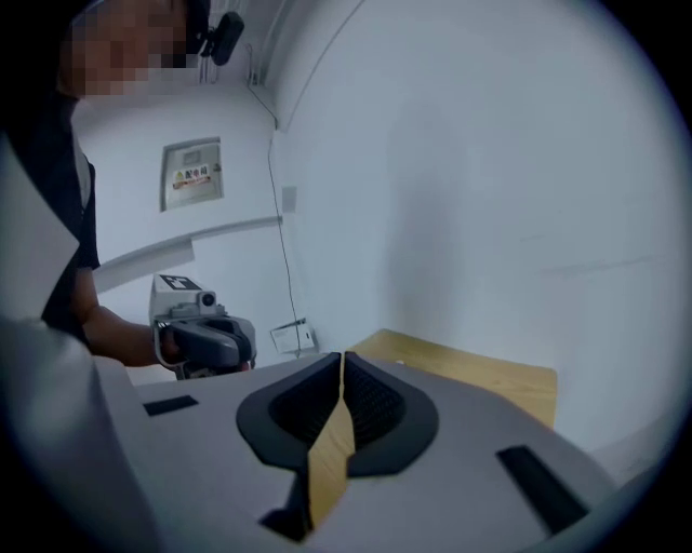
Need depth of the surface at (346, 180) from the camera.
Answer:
62.6 centimeters.
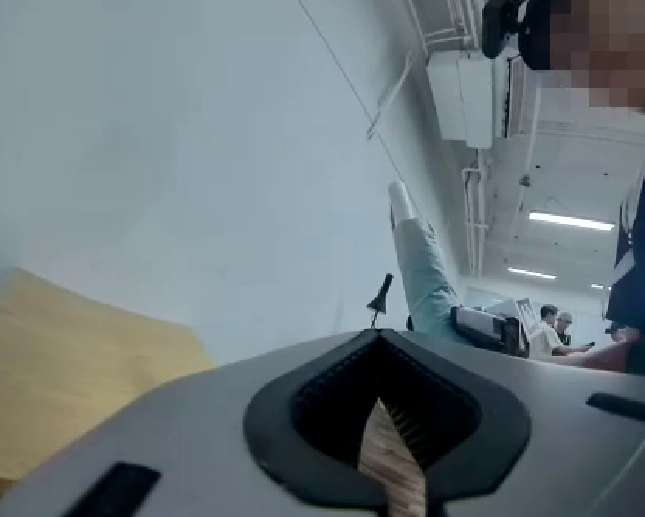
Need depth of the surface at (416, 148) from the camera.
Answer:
192.7 centimeters.
